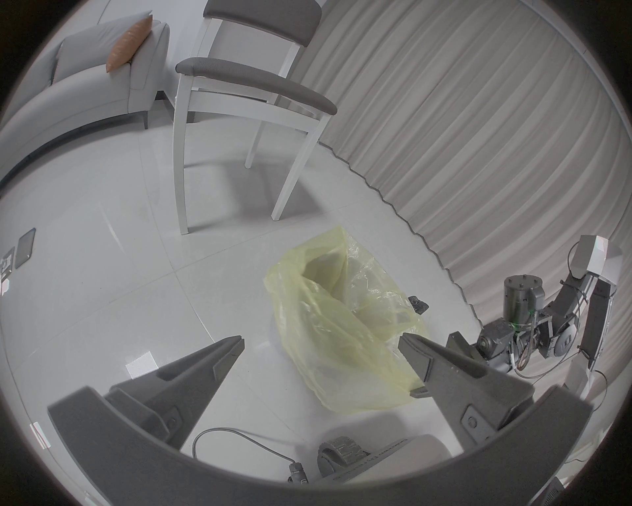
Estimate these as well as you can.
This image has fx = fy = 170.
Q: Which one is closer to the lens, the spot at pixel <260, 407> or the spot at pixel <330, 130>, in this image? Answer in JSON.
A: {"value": "spot at pixel <260, 407>"}
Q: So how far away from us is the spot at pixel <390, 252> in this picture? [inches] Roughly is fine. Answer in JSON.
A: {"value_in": 38}
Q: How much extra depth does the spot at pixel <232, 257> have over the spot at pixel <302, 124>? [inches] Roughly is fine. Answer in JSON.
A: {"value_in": 5}
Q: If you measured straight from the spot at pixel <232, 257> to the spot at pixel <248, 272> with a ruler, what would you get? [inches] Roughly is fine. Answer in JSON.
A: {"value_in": 3}
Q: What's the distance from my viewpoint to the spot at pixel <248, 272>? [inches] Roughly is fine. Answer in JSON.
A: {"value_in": 19}
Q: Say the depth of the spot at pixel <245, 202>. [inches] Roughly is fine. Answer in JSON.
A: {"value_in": 25}
